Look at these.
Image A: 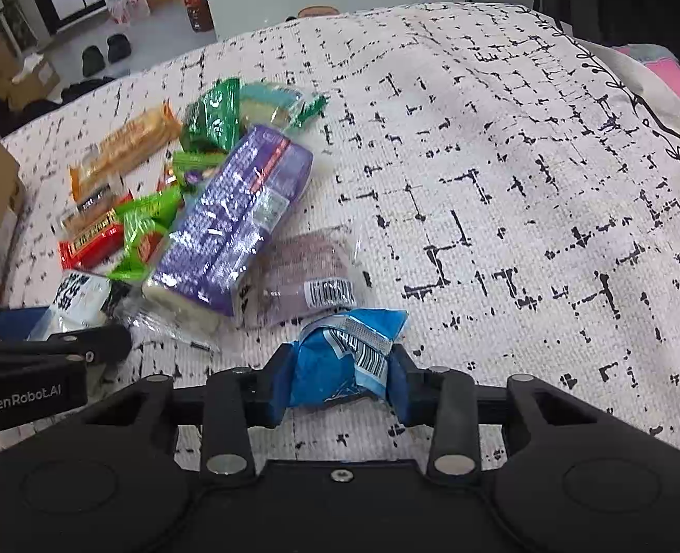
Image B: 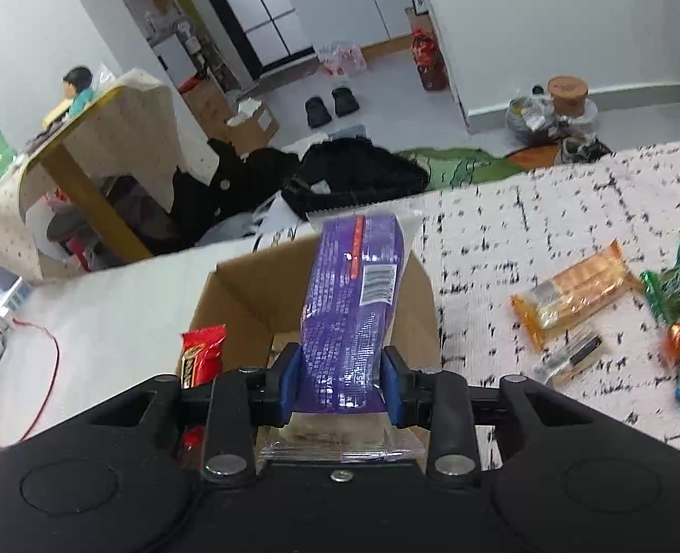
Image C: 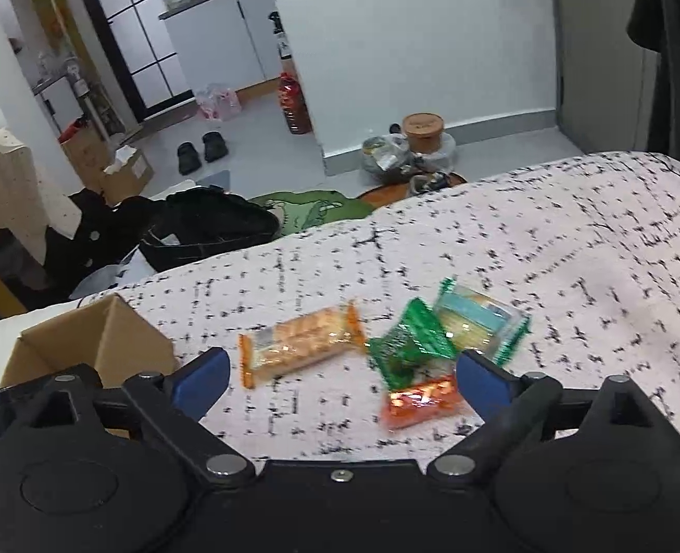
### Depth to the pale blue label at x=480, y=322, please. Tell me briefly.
Approximately 25.6 centimetres.

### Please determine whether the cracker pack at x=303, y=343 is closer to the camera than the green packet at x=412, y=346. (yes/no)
no

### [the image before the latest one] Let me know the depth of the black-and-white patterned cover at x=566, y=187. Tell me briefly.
About 31.9 centimetres.

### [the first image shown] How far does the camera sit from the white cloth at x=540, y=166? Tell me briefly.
About 18.7 centimetres.

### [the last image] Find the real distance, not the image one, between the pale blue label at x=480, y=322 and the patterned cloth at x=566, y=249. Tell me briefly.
10.3 centimetres

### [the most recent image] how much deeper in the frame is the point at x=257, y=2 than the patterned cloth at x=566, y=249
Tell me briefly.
Close to 153.6 centimetres.

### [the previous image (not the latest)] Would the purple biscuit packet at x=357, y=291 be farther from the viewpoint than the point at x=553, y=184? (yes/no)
no

